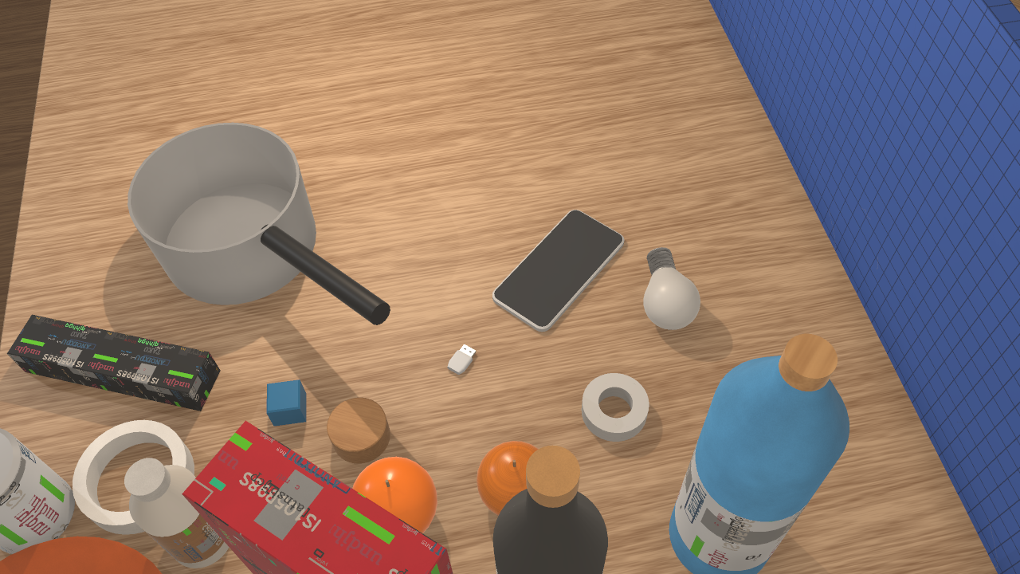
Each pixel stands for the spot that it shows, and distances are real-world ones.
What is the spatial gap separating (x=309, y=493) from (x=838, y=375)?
53.0 cm

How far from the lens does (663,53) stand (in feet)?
3.67

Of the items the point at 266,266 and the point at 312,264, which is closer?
the point at 312,264

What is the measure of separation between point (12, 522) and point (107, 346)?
0.19 meters

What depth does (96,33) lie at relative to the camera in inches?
46.02

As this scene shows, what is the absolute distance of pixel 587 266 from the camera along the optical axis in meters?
0.93

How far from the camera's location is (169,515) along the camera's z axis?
2.250ft

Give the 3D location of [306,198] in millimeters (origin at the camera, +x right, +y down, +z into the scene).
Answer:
(-212, -91, 925)

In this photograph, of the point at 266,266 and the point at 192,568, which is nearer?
the point at 192,568

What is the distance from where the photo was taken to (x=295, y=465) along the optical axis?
0.59 m

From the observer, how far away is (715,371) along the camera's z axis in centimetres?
86.4

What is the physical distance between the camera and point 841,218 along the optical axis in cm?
91.4

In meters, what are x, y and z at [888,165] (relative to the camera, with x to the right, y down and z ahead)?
(0.343, -0.110, 0.807)

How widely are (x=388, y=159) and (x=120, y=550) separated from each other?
1.640 feet

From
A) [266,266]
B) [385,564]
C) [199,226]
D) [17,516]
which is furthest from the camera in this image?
[199,226]

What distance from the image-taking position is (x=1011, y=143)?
2.096 feet

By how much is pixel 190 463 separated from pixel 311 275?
204 mm
